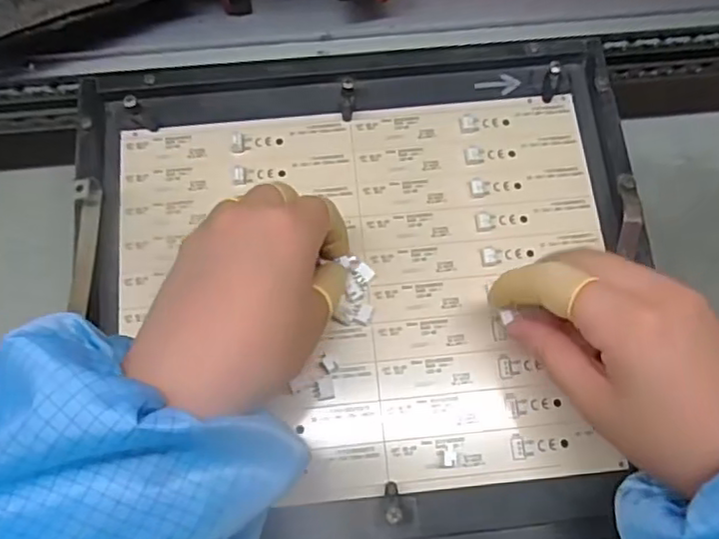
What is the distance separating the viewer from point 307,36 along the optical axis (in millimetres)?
383

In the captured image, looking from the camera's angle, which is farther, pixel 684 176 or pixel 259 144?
pixel 684 176

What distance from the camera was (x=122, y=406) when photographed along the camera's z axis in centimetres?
19.7

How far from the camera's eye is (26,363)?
20.9 cm

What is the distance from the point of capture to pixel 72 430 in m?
0.194

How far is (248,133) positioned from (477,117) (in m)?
0.131

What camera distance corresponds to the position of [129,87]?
365 millimetres

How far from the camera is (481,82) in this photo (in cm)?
38.1

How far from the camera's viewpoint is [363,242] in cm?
35.1

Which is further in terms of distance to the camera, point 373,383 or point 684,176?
point 684,176

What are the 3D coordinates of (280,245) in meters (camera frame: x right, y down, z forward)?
(-0.032, -0.010, 0.260)

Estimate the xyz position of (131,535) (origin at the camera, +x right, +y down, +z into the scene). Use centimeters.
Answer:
(-7.4, 8.6, 20.8)

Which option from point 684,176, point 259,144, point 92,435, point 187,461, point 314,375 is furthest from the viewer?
point 684,176

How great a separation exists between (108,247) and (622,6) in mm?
331

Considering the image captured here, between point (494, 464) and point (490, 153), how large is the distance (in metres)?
0.170

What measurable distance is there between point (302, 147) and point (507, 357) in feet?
0.532

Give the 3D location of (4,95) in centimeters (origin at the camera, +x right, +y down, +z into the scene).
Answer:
(-20.7, -10.1, 38.3)

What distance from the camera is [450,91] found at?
1.242 feet

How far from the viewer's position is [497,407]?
0.326 metres

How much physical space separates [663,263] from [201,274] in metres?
0.338

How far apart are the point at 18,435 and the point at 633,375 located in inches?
8.43

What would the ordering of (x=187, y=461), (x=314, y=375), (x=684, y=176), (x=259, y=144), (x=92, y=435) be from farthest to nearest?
1. (x=684, y=176)
2. (x=259, y=144)
3. (x=314, y=375)
4. (x=187, y=461)
5. (x=92, y=435)

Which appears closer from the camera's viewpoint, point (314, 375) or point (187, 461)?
point (187, 461)
